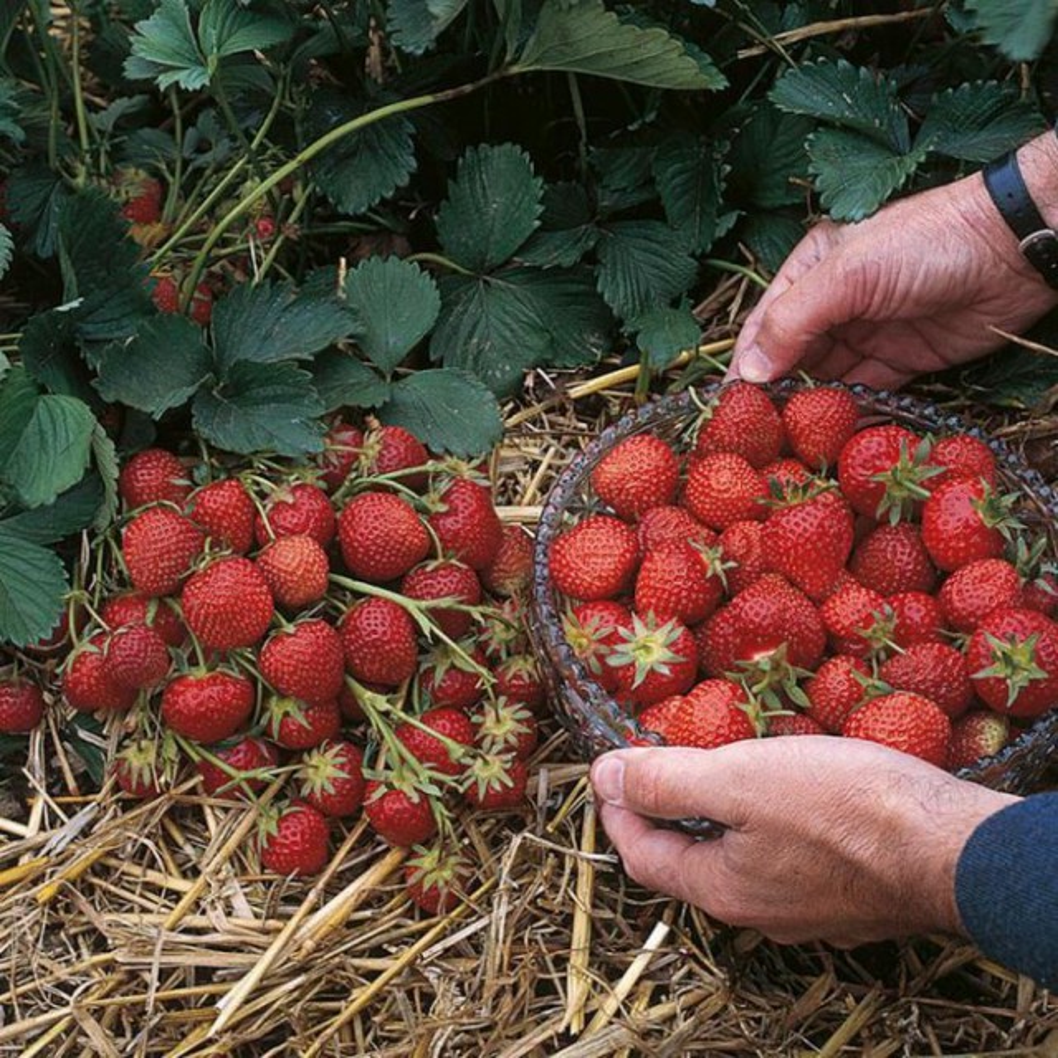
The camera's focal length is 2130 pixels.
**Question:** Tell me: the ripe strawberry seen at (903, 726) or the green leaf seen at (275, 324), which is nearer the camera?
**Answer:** The ripe strawberry, it seems.

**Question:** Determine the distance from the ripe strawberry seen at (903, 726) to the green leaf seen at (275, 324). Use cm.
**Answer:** Roughly 32.1 cm.

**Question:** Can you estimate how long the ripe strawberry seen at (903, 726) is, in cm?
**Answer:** It measures roughly 3.7 cm.

